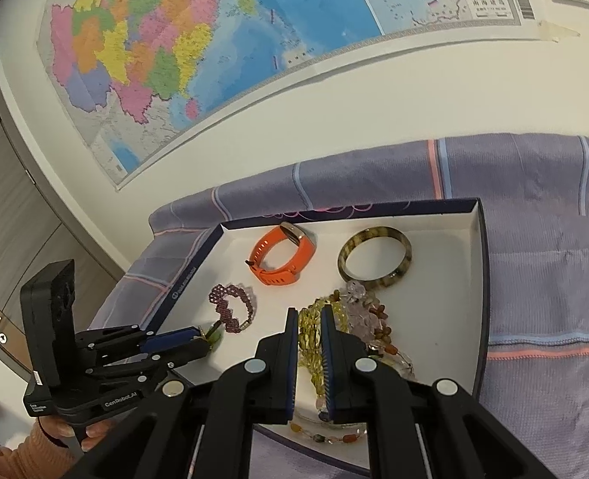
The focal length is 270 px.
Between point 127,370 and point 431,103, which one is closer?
point 127,370

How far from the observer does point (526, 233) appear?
14.4cm

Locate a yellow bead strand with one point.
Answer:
(311, 331)

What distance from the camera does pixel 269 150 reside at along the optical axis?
33.9cm

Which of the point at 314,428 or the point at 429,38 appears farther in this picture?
the point at 429,38

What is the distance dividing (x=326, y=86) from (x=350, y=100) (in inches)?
1.14

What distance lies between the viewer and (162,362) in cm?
16.9

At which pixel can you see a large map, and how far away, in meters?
(221,38), 0.233 meters

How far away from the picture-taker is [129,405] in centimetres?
12.4

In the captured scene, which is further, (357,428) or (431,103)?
(431,103)

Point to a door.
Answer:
(1,193)

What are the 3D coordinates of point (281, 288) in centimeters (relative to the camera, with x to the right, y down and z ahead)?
(-1.2, 4.4, 23.8)

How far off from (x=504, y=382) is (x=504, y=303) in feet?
0.175

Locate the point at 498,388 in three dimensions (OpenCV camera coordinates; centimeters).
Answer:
(11.2, 8.1, 9.5)

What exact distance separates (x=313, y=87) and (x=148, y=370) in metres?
0.301

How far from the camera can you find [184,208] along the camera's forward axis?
1.620 ft

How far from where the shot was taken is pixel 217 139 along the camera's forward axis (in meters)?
0.361

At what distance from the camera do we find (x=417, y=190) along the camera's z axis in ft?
0.811

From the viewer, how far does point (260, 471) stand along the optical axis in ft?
0.400

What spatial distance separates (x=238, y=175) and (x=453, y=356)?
37.0 centimetres
